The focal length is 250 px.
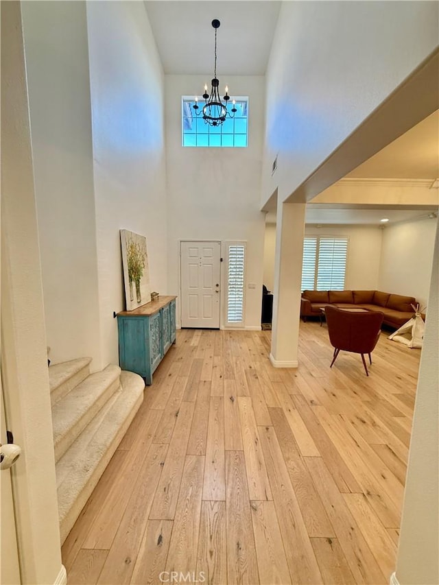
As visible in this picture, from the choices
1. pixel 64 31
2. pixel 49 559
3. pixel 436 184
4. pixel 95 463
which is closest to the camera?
pixel 49 559

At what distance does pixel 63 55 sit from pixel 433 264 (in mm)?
3423

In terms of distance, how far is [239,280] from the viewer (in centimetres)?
578

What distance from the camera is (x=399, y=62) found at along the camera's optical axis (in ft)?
3.75

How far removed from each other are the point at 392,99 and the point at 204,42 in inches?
198

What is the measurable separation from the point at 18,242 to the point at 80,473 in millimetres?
1584

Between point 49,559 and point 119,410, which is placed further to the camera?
point 119,410

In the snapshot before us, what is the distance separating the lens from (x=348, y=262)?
25.1 ft

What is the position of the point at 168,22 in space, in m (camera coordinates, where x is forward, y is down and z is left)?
(4.22, -4.61, 0.87)

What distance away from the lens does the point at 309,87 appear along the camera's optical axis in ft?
8.10

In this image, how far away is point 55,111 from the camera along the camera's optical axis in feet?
7.72

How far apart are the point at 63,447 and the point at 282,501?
157cm

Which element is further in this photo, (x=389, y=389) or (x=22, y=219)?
(x=389, y=389)

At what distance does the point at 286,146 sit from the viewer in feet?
11.3

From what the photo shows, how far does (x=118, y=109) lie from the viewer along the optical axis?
3.07 m

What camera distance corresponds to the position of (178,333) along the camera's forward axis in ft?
18.2

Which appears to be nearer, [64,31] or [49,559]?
[49,559]

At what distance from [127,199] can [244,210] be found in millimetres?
2972

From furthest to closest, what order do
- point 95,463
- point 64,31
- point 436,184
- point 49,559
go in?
point 436,184 > point 64,31 > point 95,463 > point 49,559

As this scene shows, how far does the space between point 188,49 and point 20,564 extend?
6810mm

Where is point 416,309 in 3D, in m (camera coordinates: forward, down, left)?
(5.38, 0.37, -4.28)

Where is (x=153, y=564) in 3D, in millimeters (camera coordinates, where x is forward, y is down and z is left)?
(1294, 1427, 343)

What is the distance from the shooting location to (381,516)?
157 cm
